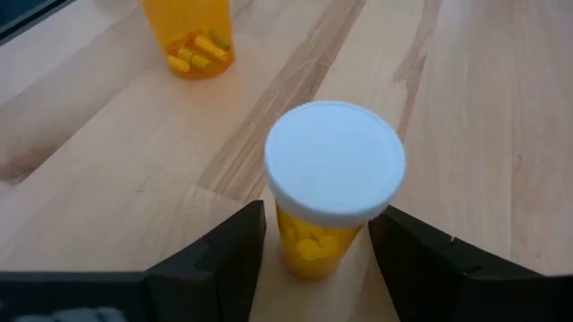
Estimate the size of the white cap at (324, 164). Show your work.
True size ≈ 2.6 cm
Edges: (265, 164), (405, 164)
Size in the image = 405 - 265 = 140 px
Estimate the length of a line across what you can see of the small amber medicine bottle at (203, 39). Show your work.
True size ≈ 3.7 cm
Edges: (157, 39), (232, 39)
Size in the image = 232 - 157 = 75 px
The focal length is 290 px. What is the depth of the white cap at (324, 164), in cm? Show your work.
Depth = focal length · true size / size in the image = 290 · 2.6 / 140 = 5.4 cm
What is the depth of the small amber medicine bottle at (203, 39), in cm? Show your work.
Depth = focal length · true size / size in the image = 290 · 3.7 / 75 = 14.3 cm
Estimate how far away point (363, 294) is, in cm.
9.8
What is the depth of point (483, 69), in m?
0.161
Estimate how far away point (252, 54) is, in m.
0.166
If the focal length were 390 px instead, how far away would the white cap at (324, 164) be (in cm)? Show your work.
Depth = focal length · true size / size in the image = 390 · 2.6 / 140 = 7.2 cm
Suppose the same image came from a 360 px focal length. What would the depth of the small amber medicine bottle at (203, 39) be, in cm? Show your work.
Depth = focal length · true size / size in the image = 360 · 3.7 / 75 = 17.8 cm
